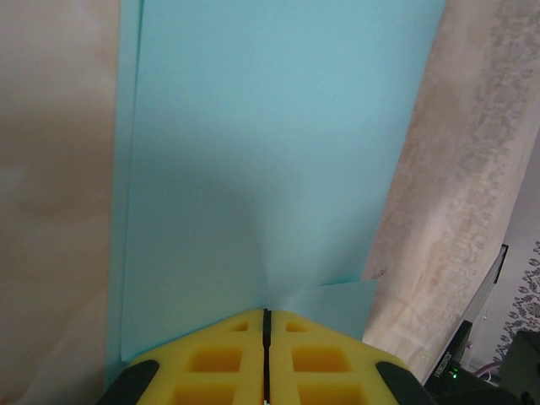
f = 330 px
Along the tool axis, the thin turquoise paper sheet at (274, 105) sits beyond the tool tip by 0.3 inches.
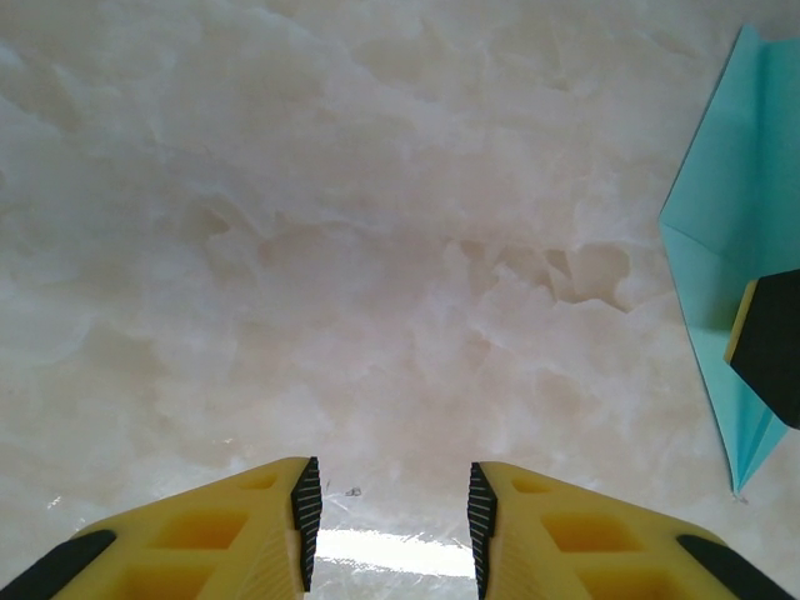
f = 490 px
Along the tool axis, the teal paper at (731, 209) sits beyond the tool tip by 5.8 inches.
